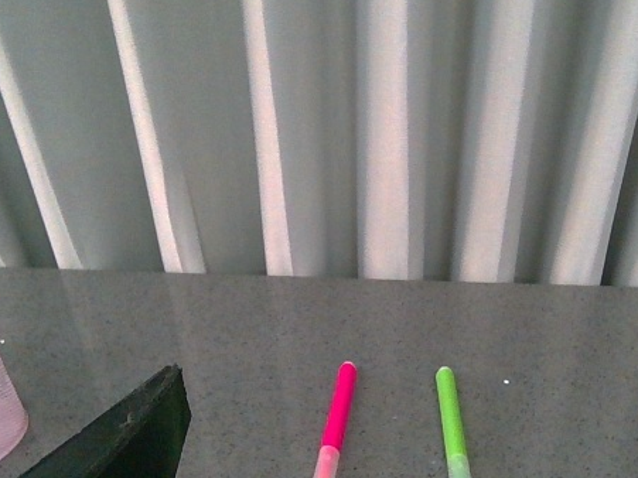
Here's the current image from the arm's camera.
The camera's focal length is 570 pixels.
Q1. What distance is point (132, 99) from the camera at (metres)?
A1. I'd say 0.57 m.

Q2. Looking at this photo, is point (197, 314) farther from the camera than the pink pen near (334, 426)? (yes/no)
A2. yes

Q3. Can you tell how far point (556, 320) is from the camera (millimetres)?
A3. Roughly 566 mm from the viewpoint.

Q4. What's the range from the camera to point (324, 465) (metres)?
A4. Around 0.40 m.

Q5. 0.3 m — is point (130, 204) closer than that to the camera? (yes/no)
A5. no

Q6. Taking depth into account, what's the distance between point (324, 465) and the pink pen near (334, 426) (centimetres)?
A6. roughly 4 cm

